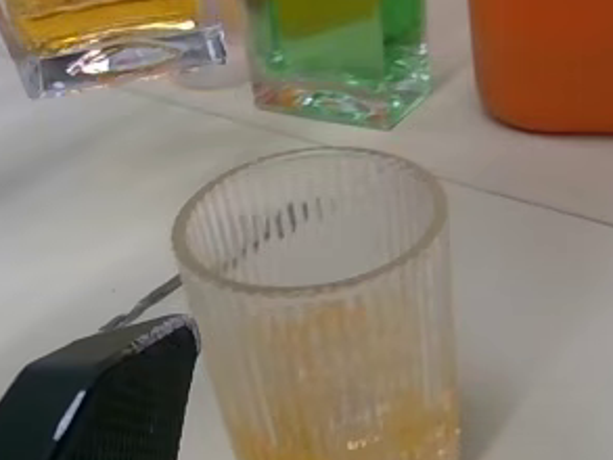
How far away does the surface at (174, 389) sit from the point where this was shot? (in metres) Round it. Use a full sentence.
The z-distance from the camera to the surface at (174, 389) is 0.10 metres.
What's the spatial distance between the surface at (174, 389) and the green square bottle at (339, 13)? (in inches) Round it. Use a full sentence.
Measured in 3D, the distance from the surface at (174, 389) to the green square bottle at (339, 13) is 14 inches.
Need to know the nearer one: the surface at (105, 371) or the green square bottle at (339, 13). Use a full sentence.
The surface at (105, 371) and the green square bottle at (339, 13) differ in depth, and the closer of them is the surface at (105, 371).
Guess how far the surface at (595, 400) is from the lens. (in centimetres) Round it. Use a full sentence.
From where the picture was taken, the surface at (595, 400) is about 26 centimetres away.
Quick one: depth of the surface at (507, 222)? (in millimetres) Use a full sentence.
The surface at (507, 222) lies at roughly 352 millimetres from the camera.
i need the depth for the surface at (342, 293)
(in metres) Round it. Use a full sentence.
In camera coordinates, the surface at (342, 293) has a depth of 0.18 metres.
